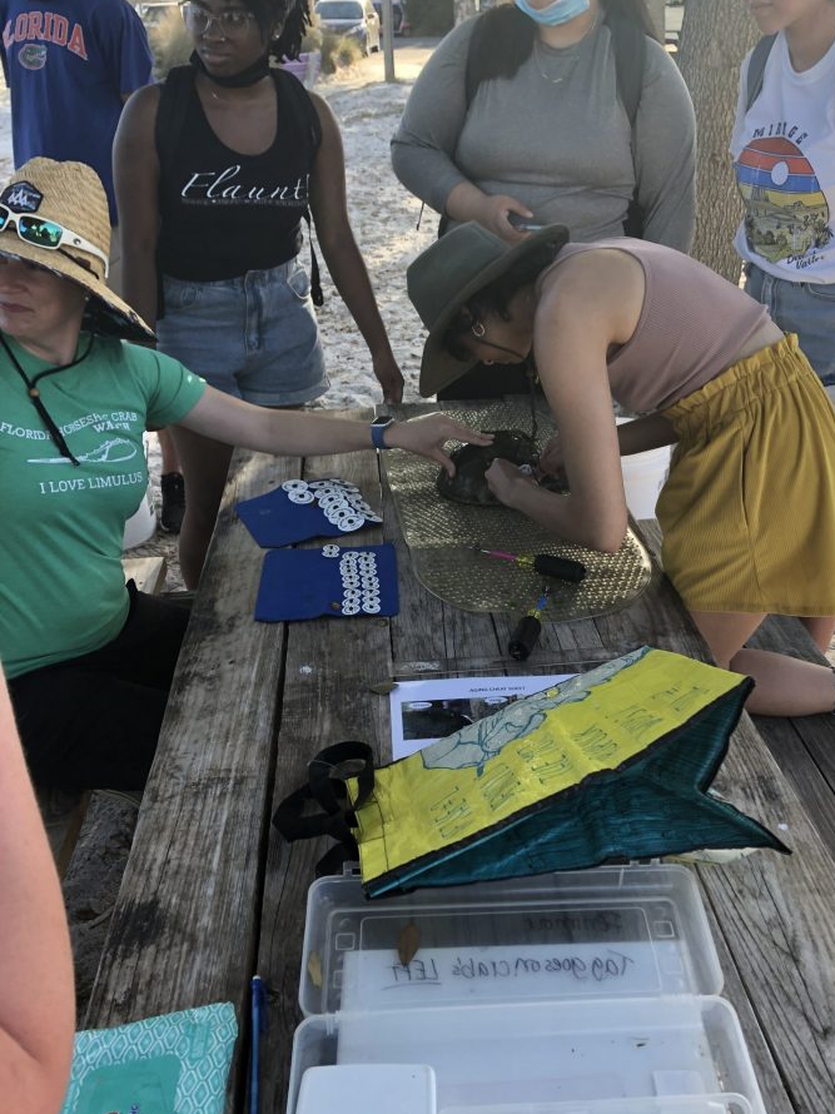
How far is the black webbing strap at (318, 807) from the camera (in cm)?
122.9
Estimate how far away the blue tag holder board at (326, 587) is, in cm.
186.3
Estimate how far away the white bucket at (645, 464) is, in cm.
289.1
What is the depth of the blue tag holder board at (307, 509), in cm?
214.8
